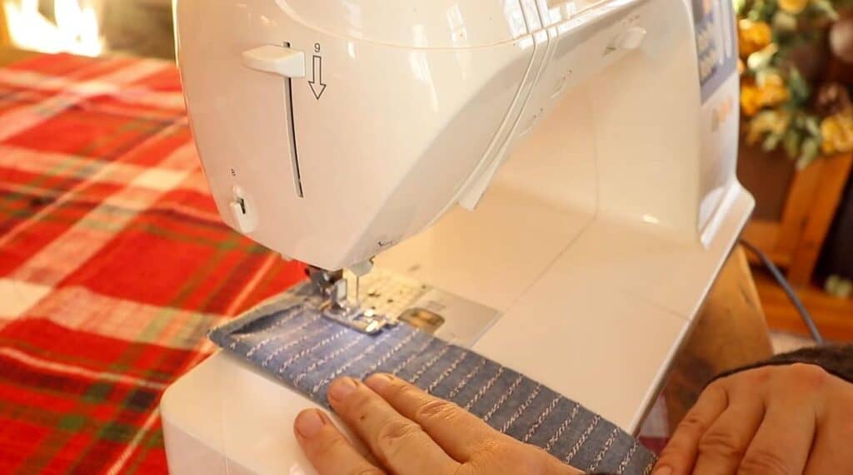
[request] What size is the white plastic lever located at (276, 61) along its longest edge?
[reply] around 0.025 m
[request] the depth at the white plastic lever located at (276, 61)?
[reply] About 0.458 m from the camera.
